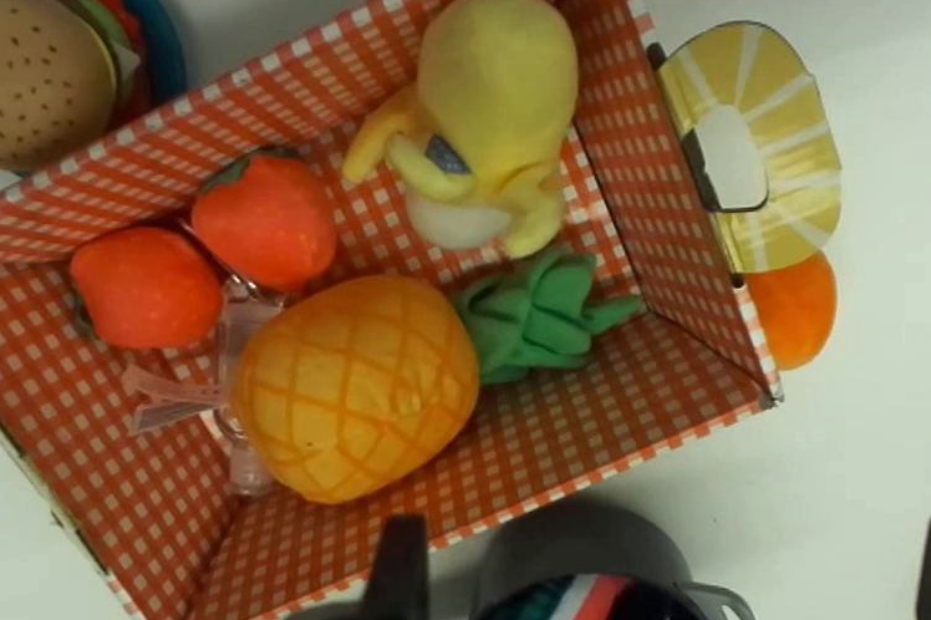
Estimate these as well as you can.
For a two-finger grasp, how wide is the pineapple toy located at (x=362, y=385), in millimeters? Return JSON.
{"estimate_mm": 93}
I'm trying to figure out if the pineapple toy located at (x=362, y=385) or the yellow banana-like toy located at (x=499, y=96) is closer to the camera. Which? Return JSON.
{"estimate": "yellow banana-like toy"}
I'm trying to figure out if the burger toy located at (x=10, y=72) or the black pot is closer to the camera. Which? Return JSON.
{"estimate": "burger toy"}
Length of the straight line joining the red-and-white checked basket located at (x=637, y=400) and the black pot located at (x=579, y=540), in millimeters? Return JSON.
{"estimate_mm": 76}
